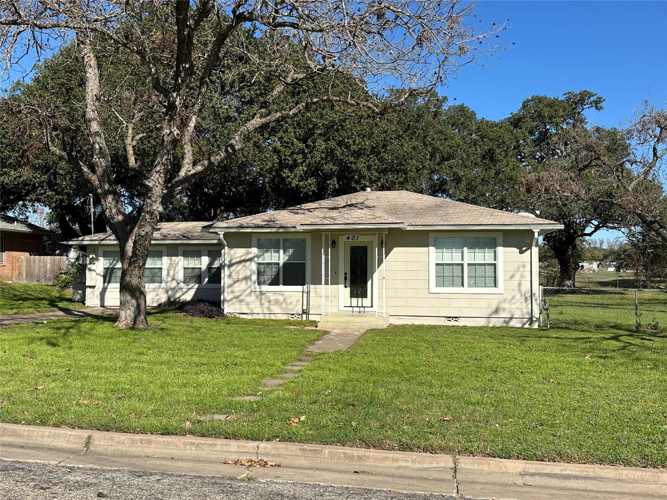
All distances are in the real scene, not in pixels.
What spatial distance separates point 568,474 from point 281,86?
11.3m

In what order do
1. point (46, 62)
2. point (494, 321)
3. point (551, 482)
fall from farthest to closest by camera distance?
point (46, 62)
point (494, 321)
point (551, 482)

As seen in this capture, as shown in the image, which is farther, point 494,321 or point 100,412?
point 494,321

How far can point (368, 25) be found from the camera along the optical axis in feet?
37.9

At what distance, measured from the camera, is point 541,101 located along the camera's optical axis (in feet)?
140

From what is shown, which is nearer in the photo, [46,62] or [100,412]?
[100,412]

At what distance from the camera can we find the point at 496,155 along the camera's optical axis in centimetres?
3584

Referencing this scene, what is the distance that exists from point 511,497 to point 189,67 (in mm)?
11101

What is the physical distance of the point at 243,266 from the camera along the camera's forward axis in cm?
1639

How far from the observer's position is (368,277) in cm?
1578

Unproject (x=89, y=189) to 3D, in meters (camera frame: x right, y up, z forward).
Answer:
(-12.99, 3.24, 29.03)

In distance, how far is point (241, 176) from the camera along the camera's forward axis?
27.9m

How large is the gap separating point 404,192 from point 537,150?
2749 cm

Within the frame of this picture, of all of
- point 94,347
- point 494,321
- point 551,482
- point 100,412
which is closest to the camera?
point 551,482

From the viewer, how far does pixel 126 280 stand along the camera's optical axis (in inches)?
509

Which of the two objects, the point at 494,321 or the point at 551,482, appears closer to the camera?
the point at 551,482

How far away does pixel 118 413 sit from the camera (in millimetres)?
6031

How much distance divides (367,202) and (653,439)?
43.7ft

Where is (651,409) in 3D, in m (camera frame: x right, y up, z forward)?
(3.62, -1.81, 6.20)

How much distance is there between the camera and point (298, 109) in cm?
1338

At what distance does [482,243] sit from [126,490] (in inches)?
487

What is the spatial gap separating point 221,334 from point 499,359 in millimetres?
6225

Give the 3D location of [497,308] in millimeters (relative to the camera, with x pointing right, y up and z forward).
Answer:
(4540, -1609, 15055)
